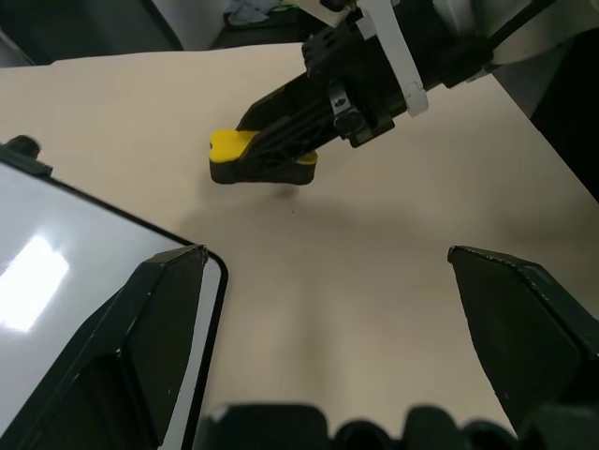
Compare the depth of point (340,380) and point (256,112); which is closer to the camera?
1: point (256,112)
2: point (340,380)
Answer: 2
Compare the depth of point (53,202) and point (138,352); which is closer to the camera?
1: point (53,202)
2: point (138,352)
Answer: 2
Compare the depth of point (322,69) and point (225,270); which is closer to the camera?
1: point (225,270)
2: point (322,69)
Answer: 2
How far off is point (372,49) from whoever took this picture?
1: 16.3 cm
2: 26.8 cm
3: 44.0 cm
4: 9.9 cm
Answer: 1
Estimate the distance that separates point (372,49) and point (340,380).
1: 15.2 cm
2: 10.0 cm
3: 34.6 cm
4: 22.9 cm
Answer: 1
